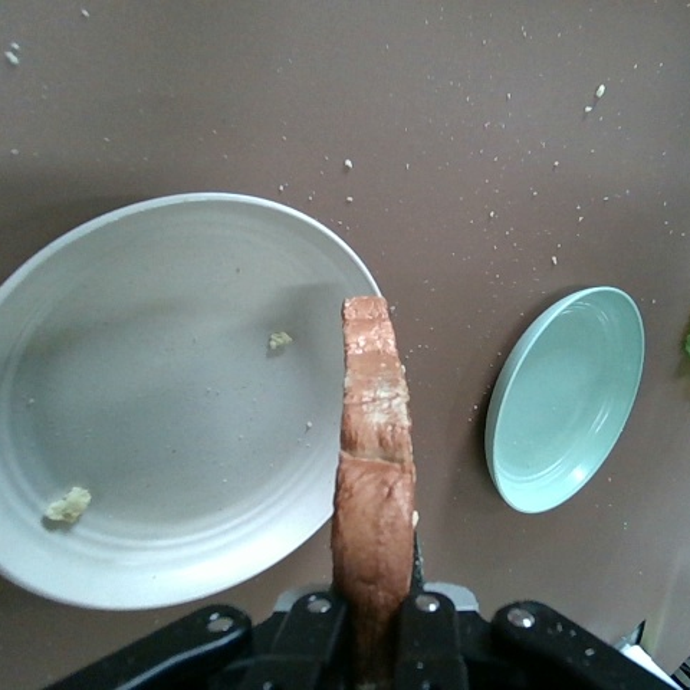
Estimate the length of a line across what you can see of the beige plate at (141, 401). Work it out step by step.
True size ≈ 18.7 cm
Edges: (103, 609), (194, 195)
Size in the image = √((194 - 103)² + (609 - 195)²) = 424 px
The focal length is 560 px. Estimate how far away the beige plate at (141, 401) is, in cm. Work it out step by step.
Distance = focal length · true size / size in the image = 560 · 18.7 / 424 = 24.7 cm
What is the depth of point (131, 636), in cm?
28.9
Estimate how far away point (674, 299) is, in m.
0.587
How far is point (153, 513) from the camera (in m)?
0.263
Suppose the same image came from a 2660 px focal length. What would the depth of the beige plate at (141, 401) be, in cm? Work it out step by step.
Distance = focal length · true size / size in the image = 2660 · 18.7 / 424 = 117.3 cm
